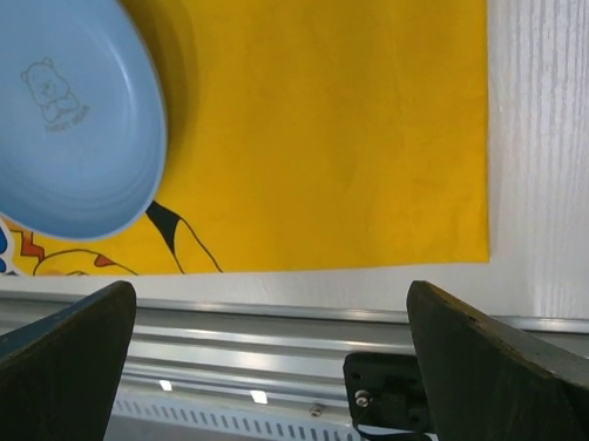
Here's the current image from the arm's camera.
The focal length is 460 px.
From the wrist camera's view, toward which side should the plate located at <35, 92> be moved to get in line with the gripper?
Right.
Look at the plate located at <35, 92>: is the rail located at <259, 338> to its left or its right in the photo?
Right.
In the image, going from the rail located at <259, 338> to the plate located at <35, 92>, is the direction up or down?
Up.
